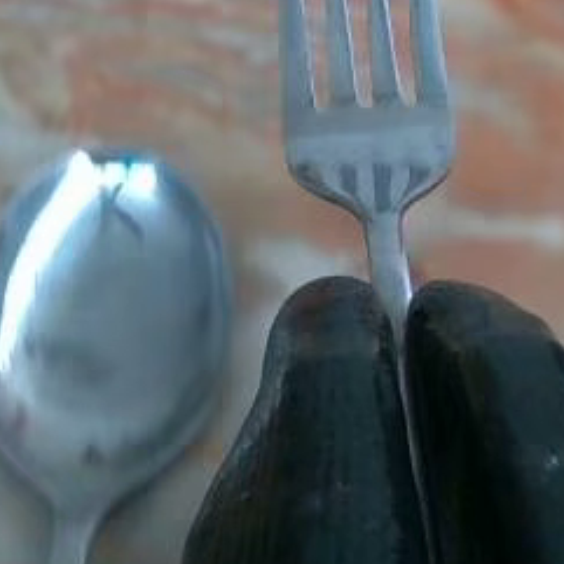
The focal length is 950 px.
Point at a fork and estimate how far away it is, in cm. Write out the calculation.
Location: (373, 153)
Opposite edges: (284, 124), (451, 103)
Span in the image = sqrt((451 - 284)**2 + (124 - 103)**2) = 168 px
Physical span ~ 2.5 cm
Depth = focal length * physical span / span in the image = 950 * 2.5 / 168 = 14.1 cm
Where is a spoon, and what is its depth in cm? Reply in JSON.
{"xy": [97, 321], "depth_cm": 14.0}
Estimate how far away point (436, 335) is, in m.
0.083
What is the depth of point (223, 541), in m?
0.064
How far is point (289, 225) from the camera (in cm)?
17.6
